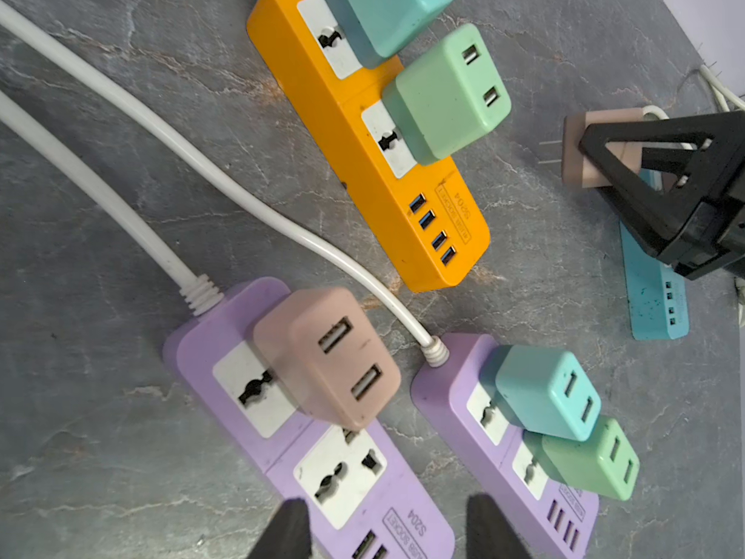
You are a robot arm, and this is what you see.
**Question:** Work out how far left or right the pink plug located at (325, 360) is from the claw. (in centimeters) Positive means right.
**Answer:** -1.5

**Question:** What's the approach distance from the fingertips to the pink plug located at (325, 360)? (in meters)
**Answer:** 0.040

